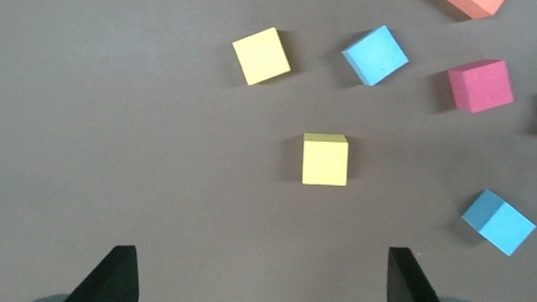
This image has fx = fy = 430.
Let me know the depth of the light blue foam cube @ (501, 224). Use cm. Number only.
60
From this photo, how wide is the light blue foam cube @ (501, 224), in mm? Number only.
56
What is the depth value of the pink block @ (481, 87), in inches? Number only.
23
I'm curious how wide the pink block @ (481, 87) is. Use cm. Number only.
8
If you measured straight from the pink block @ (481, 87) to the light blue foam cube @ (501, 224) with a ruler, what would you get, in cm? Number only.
20
